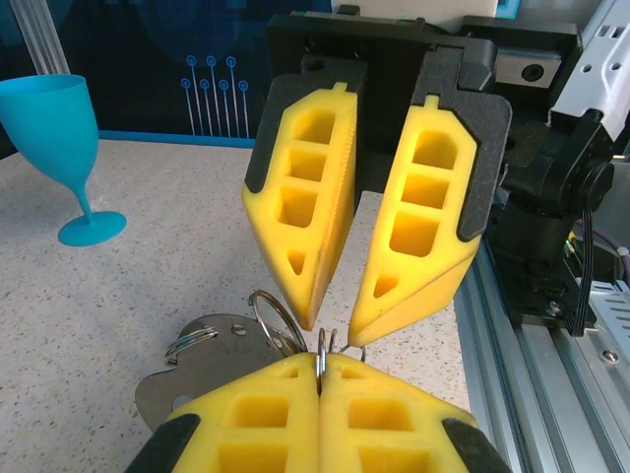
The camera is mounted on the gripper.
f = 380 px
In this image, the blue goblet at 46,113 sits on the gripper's left.
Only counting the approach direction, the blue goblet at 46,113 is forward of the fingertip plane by 11.1 inches.
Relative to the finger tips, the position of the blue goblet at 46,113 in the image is higher.
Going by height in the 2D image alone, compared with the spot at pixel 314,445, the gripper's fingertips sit higher.
